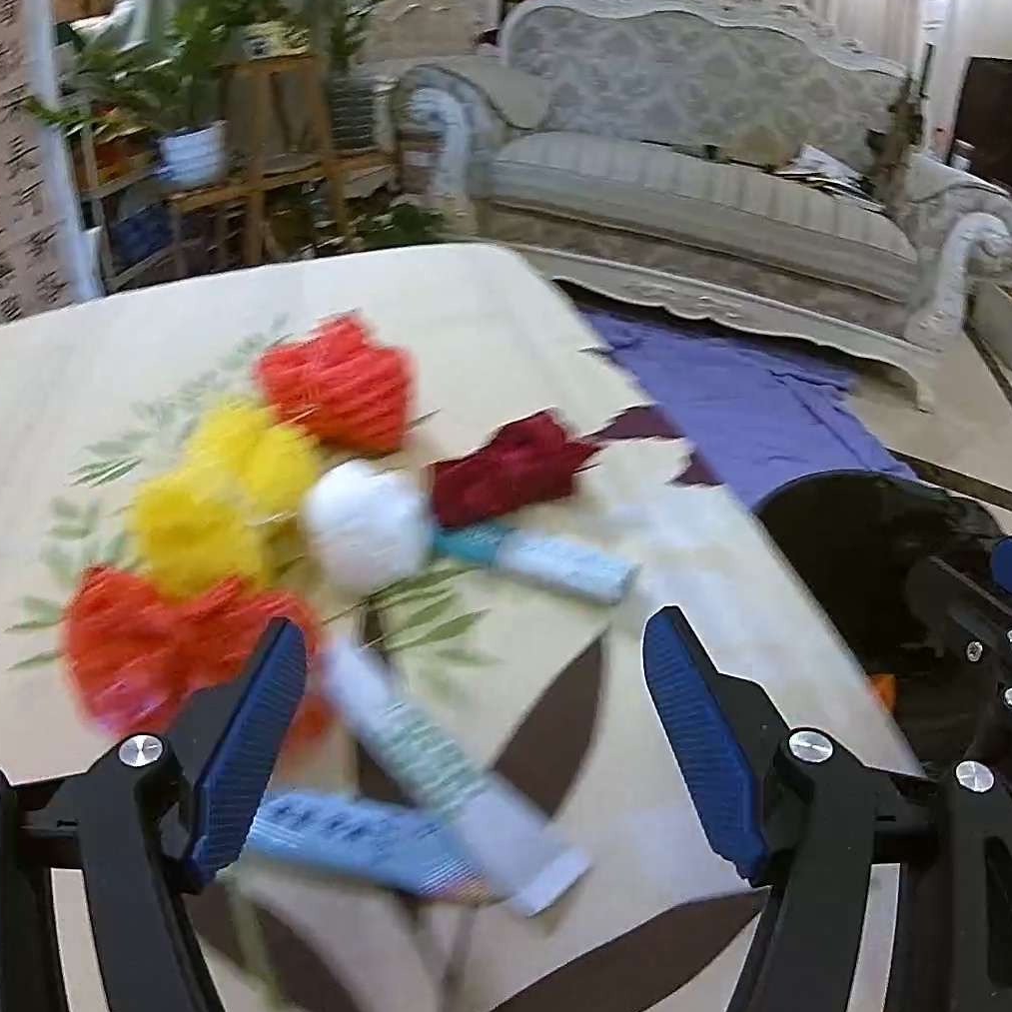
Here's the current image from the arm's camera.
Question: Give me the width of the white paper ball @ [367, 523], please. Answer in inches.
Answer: About 1.6 inches, judging by the image.

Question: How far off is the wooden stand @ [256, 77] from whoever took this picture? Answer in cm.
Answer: Close to 108.1 centimetres.

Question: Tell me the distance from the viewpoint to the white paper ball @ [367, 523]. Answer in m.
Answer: 0.193 metres from the camera.

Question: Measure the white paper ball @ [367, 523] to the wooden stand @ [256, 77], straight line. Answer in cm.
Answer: About 133.0 centimetres, straight-line.

